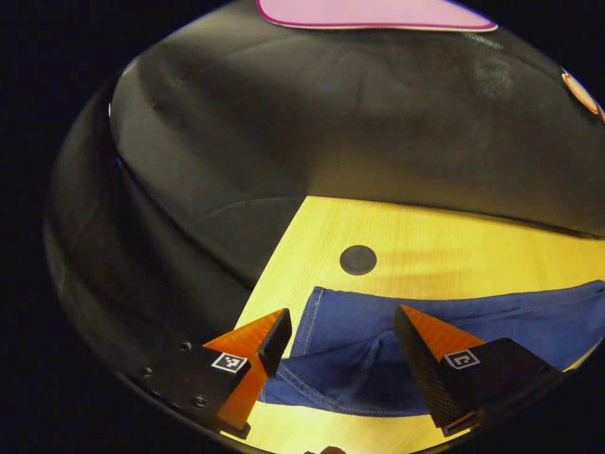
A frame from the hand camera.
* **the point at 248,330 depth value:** 11 cm
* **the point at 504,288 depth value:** 19 cm
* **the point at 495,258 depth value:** 23 cm
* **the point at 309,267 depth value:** 34 cm
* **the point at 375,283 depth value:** 29 cm
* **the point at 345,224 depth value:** 38 cm
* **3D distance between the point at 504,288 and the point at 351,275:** 28 cm
